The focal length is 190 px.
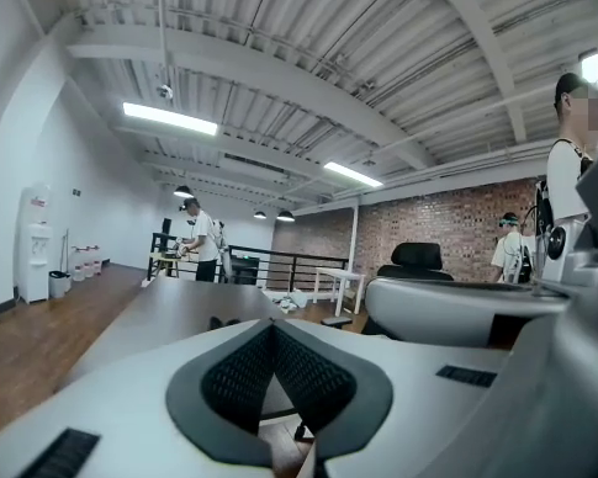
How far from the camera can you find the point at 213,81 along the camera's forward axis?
1.700m

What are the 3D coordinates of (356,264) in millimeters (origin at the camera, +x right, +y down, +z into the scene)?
(1462, 644, 4677)

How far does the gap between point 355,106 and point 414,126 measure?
1.078 m

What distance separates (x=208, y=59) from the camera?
1.091m

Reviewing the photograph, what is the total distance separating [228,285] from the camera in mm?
1433

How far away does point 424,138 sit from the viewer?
98.71 inches

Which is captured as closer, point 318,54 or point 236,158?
point 318,54

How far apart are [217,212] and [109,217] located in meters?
3.304

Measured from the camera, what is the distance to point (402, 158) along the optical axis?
2648mm

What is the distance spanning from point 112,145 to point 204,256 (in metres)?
2.976

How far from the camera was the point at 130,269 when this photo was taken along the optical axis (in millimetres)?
3428

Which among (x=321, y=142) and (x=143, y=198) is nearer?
(x=321, y=142)

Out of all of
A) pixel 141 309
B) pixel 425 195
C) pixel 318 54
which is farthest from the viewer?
pixel 425 195

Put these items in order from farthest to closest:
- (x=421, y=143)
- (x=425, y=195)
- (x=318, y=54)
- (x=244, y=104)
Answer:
1. (x=425, y=195)
2. (x=421, y=143)
3. (x=244, y=104)
4. (x=318, y=54)

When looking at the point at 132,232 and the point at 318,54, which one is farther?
the point at 132,232

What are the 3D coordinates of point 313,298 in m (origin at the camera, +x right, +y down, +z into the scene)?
(0.330, 1.285, 3.963)

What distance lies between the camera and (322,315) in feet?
10.749

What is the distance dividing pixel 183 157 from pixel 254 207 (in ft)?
9.545

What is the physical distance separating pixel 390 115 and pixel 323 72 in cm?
114.9

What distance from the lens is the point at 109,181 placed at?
2.423 m

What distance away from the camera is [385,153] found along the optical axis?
3.180m

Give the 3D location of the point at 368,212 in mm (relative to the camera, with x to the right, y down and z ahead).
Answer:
(1738, -641, 4563)

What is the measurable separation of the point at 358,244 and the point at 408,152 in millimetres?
2649
